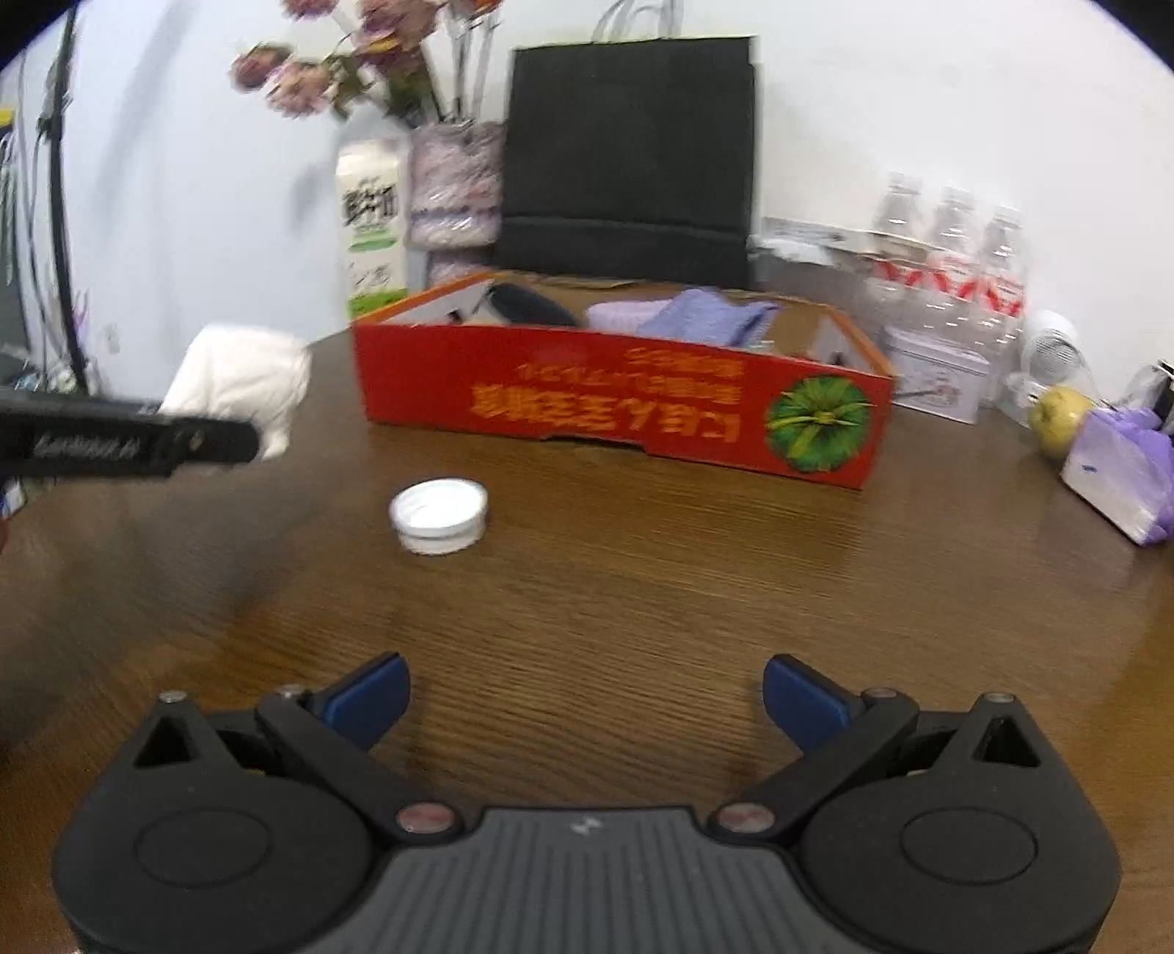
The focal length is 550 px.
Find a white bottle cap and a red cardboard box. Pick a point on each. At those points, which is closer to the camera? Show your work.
White bottle cap: at (438, 518), depth ≈ 22.2 cm
Red cardboard box: at (805, 409), depth ≈ 26.7 cm
Compare the depths: 22.2 < 26.7
Closer: white bottle cap
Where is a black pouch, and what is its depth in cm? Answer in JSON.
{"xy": [629, 144], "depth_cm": 41.0}
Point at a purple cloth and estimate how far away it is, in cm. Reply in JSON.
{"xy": [698, 316], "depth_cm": 33.9}
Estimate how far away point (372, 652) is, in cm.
17.9
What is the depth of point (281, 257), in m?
0.722
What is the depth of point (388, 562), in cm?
22.2
